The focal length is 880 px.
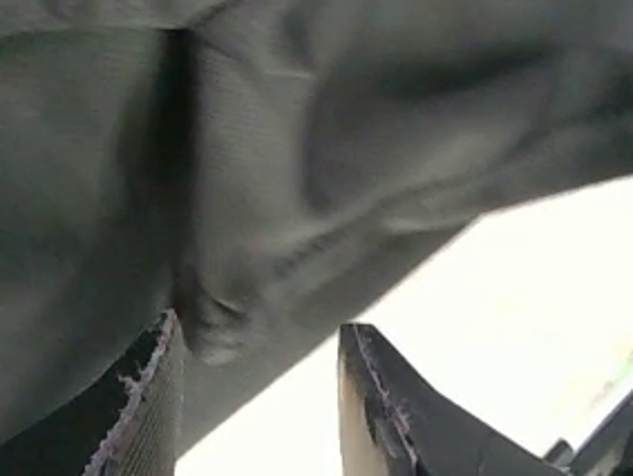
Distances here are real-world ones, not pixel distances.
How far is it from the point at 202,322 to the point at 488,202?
79mm

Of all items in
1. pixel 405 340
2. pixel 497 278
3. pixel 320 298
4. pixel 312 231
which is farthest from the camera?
pixel 497 278

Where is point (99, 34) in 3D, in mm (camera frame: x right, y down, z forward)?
(-31, -29, 124)

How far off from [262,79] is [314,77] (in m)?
0.014

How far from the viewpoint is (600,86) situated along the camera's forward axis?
0.209 meters

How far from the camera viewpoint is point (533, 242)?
0.269 m

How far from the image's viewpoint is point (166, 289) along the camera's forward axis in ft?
0.528

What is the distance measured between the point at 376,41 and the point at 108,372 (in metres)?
0.081

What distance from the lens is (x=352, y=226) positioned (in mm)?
177

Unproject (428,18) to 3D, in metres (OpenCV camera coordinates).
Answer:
(0.021, -0.042, 0.169)

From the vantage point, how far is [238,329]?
0.169 meters

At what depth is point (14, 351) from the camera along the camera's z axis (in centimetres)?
14.4

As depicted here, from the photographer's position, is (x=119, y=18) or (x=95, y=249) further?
(x=95, y=249)

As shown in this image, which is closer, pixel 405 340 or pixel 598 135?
pixel 598 135

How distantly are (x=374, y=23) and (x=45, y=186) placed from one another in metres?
0.066

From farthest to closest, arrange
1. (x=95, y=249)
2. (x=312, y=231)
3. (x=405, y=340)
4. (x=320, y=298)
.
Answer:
(x=405, y=340) > (x=320, y=298) > (x=312, y=231) > (x=95, y=249)

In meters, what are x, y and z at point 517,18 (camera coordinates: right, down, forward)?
(0.044, -0.048, 0.192)

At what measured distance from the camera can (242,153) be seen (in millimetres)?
145

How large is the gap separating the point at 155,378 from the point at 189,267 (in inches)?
1.77

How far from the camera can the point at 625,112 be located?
0.212 m

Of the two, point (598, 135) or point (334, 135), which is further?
point (598, 135)

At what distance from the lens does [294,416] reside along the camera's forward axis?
0.222 meters
